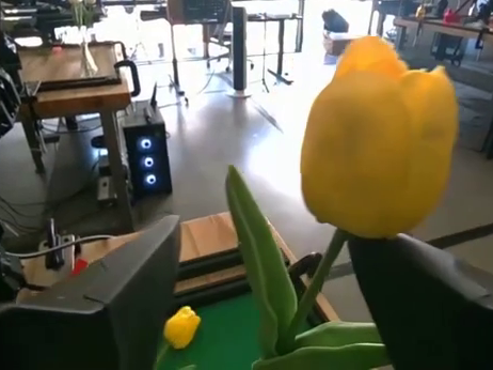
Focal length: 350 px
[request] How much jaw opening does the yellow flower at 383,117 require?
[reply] Approximately 3.5 cm
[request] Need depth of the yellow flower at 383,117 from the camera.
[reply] Approximately 7.6 cm
